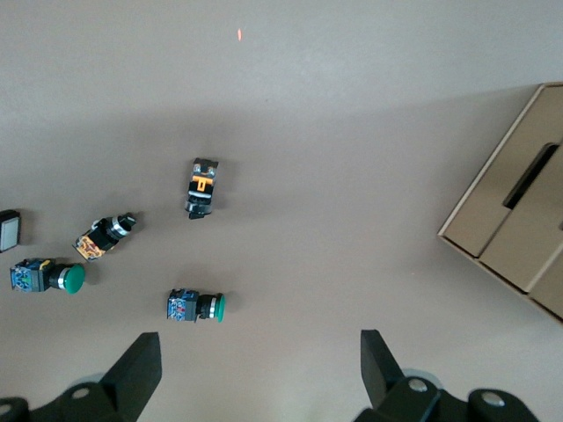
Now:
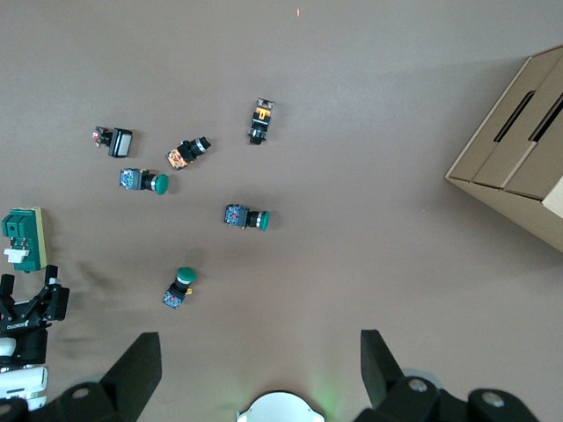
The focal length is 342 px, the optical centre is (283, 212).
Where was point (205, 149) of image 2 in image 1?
[127, 230]
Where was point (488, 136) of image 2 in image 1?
[494, 194]
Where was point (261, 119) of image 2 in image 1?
[201, 190]
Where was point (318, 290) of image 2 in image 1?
[292, 370]
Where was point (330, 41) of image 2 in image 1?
[287, 74]
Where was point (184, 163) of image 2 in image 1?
[101, 252]
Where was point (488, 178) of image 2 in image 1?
[503, 266]
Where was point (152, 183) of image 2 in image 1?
[60, 280]
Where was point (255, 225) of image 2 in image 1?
[208, 316]
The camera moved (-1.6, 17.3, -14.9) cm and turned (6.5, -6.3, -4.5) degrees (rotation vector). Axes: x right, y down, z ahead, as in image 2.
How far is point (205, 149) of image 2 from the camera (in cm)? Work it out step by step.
Match in image 1: (127, 230)
Lens distortion: small
Corrected for the turn = (127, 230) rotated by (-6.5, 6.3, 4.5) degrees = (167, 257)
Parallax in y = 257 − 149 = 108 px
Pixels from centre = 257 − 212 = 45 px
Depth = (focal length × move down − pixels from centre × move ahead) / parallax = (342 × 17.3 − 45 × (-14.9)) / 108 = (5916.6 − (-670.5)) / 108 = 6587.1 / 108 = 61.0 cm
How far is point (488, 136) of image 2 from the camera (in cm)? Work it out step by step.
Match in image 1: (494, 194)
Lens distortion: small
Corrected for the turn = (494, 194) rotated by (-6.5, 6.3, 4.5) degrees = (550, 253)
Parallax in y = 253 − 136 = 117 px
Pixels from centre = 253 − 212 = 41 px
Depth = (focal length × move down − pixels from centre × move ahead) / parallax = (342 × 17.3 − 41 × (-14.9)) / 117 = (5916.6 − (-610.9)) / 117 = 6527.5 / 117 = 55.8 cm
